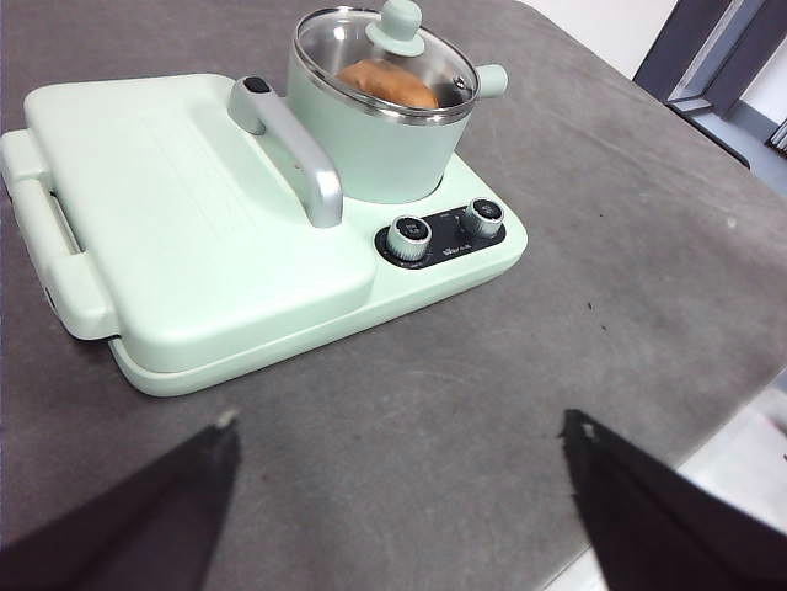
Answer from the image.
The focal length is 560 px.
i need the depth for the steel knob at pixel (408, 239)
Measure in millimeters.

427

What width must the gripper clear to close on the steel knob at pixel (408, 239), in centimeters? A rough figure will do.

3

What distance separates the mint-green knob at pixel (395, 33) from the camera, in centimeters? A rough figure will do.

43

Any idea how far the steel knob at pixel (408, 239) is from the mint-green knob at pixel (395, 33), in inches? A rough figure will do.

6

